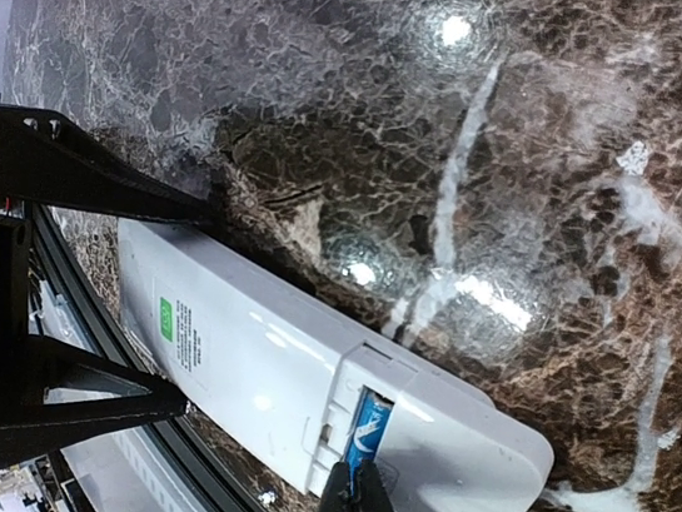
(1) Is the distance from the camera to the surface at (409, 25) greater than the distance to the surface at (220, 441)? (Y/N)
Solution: N.
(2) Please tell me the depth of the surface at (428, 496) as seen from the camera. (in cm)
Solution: Looks like 8.3 cm.
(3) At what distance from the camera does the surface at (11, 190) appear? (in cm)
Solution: 8.7 cm.
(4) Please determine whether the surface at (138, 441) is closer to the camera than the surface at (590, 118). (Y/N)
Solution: N.
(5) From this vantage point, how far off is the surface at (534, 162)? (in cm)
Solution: It's 7.3 cm away.
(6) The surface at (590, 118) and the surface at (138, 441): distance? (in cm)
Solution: ~28.2 cm
